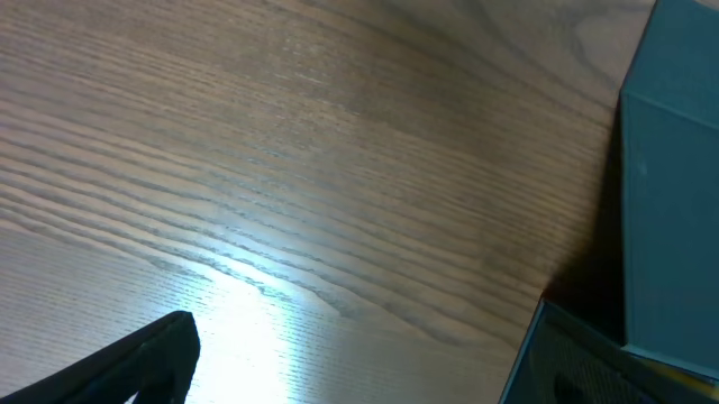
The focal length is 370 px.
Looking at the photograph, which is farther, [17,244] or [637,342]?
[17,244]

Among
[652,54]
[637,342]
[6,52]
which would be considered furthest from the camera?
[652,54]

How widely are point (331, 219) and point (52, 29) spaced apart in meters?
0.22

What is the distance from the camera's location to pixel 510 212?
10.73 inches

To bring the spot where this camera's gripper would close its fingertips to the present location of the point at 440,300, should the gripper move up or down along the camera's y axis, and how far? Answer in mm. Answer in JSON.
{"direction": "down", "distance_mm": 40}

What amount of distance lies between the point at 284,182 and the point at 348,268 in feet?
0.25

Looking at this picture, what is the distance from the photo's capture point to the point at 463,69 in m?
0.26

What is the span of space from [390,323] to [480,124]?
6.36 inches

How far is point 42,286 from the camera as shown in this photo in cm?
24.9

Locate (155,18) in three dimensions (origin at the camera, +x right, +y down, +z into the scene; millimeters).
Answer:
(-135, -121, 235)

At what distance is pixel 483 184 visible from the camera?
0.27 m

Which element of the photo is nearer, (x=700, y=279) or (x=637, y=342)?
(x=637, y=342)

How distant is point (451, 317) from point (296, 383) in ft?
0.42

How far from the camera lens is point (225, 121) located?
247 mm

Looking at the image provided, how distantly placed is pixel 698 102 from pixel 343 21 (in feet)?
0.90

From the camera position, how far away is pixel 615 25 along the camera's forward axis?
0.26 metres

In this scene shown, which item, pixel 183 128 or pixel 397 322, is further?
pixel 397 322

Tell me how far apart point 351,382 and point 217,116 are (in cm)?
21.8

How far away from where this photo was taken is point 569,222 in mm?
277

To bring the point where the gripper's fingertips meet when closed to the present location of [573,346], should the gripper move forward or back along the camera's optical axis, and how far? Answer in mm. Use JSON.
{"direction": "back", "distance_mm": 19}

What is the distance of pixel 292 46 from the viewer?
0.24 metres

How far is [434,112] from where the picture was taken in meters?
0.26

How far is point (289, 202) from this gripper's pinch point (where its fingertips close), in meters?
0.17

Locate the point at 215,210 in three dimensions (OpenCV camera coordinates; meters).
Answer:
(-0.103, 0.005, 0.253)

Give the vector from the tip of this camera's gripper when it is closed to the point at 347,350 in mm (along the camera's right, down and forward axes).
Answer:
(-11, 77, 180)

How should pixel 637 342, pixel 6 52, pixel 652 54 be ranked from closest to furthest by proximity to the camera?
pixel 637 342, pixel 6 52, pixel 652 54

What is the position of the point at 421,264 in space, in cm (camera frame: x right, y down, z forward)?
(4.4, 4.5, 27.1)
